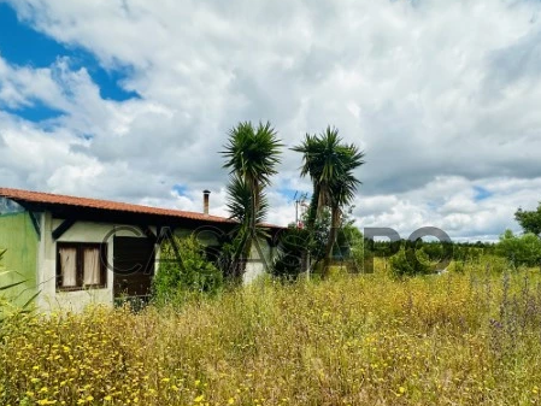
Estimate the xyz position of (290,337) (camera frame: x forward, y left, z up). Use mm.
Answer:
(4347, -276, -1838)

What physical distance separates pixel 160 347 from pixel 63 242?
237 inches

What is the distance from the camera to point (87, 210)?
342 inches

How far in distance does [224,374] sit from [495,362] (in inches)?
111

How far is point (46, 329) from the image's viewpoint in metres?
4.20

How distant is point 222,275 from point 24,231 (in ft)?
16.6

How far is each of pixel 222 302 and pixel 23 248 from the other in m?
5.15

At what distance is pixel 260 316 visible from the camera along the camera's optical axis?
537 cm

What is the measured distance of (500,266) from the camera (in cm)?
1034

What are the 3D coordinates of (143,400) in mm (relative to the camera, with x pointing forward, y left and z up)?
(2531, 1002, -1584)

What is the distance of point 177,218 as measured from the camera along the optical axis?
428 inches

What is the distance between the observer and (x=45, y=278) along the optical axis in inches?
308

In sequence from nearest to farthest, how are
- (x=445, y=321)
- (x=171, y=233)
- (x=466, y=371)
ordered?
(x=466, y=371) < (x=445, y=321) < (x=171, y=233)

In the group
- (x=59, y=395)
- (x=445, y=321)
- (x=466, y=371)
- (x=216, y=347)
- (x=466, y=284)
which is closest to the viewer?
(x=59, y=395)

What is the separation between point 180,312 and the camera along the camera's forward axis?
6.30 meters

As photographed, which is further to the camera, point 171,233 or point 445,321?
point 171,233

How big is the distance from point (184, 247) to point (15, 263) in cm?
424

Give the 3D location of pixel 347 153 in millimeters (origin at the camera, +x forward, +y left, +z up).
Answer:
(14205, -3130, 1802)

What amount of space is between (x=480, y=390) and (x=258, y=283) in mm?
6100

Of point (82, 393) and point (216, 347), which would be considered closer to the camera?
point (82, 393)

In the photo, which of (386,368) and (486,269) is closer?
(386,368)

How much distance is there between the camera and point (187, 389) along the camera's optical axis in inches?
110

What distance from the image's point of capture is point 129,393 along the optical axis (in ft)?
8.82
